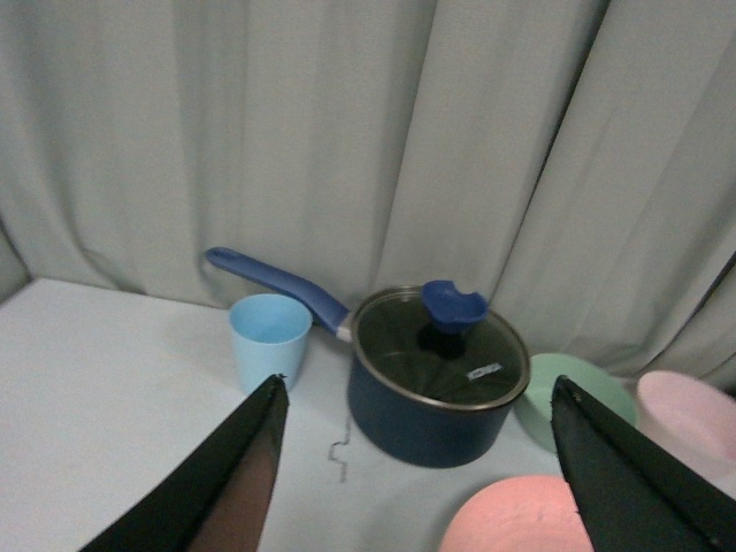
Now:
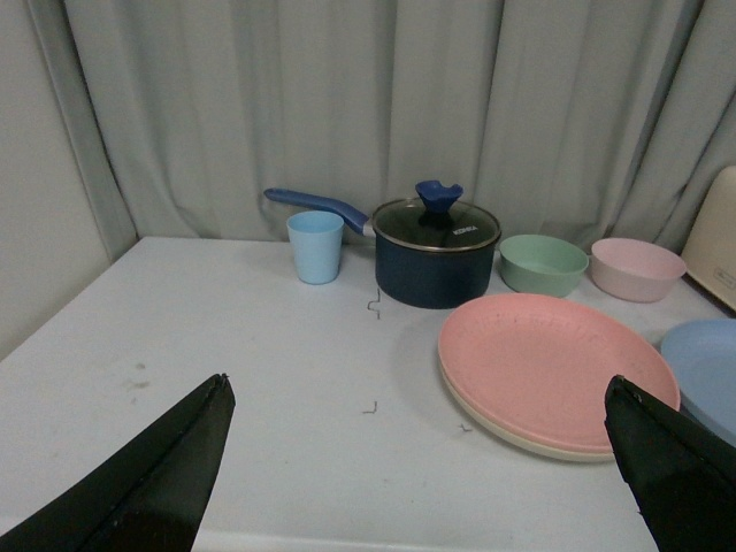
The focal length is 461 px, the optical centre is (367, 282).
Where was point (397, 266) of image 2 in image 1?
[379, 407]
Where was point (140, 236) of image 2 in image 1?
[33, 276]
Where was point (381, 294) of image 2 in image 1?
[351, 430]
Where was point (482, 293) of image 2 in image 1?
[490, 448]
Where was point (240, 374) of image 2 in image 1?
out of view
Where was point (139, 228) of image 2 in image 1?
[31, 265]
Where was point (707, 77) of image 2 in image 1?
out of view
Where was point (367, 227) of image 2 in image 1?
[344, 329]
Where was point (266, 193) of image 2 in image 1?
[208, 255]
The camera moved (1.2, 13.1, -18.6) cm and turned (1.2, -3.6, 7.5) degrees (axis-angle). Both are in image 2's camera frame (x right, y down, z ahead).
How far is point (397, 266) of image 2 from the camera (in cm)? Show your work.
In image 1: (379, 407)
Lens distortion: small
With the camera's turn undone = (379, 407) rotated by (-1.2, 3.6, -7.5) degrees = (425, 413)
Parallax in y = 413 - 266 = 147 px
Pixels from centre = 413 - 282 = 131 px
Depth = (focal length * move down - pixels from centre * move ahead) / parallax = (461 * 13.1 - 131 * (-18.6)) / 147 = (6039.1 - (-2436.6)) / 147 = 8475.7 / 147 = 57.7 cm
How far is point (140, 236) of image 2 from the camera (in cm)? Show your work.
In image 1: (33, 276)
Lens distortion: small
With the camera's turn undone = (33, 276) rotated by (-1.2, 3.6, -7.5) degrees = (78, 326)
Parallax in y = 326 - 236 = 90 px
Pixels from centre = 326 - 282 = 44 px
Depth = (focal length * move down - pixels from centre * move ahead) / parallax = (461 * 13.1 - 44 * (-18.6)) / 90 = (6039.1 - (-818.4)) / 90 = 6857.5 / 90 = 76.2 cm
